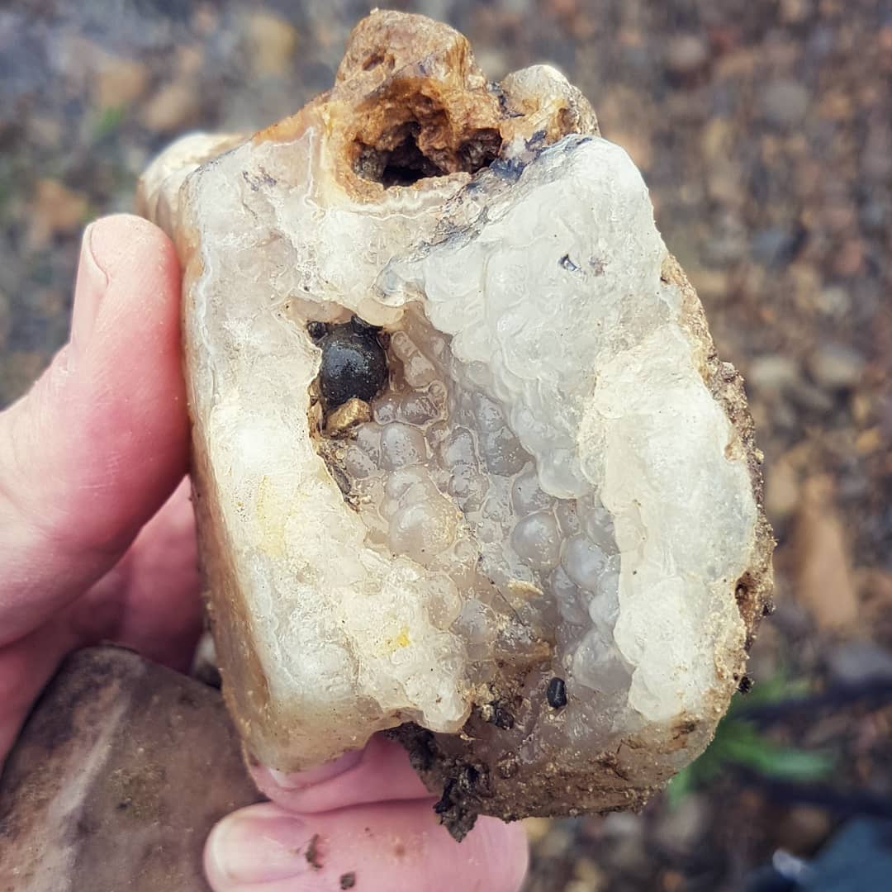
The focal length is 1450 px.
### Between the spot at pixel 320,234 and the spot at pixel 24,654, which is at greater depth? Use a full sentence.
In this photo, of the spot at pixel 320,234 and the spot at pixel 24,654, the more distant one is the spot at pixel 24,654.

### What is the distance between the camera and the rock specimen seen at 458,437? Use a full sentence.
In camera coordinates, the rock specimen seen at 458,437 has a depth of 21.8 centimetres.

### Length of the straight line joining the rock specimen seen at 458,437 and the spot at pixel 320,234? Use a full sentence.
From the rock specimen seen at 458,437 to the spot at pixel 320,234 it is 3.7 centimetres.

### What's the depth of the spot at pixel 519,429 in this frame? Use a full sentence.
The distance between the lens and the spot at pixel 519,429 is 20.9 centimetres.

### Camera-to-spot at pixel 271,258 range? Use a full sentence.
The spot at pixel 271,258 has a depth from the camera of 21.9 centimetres.

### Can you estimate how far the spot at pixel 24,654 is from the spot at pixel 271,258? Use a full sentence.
The direct distance between the spot at pixel 271,258 and the spot at pixel 24,654 works out to 10.5 centimetres.

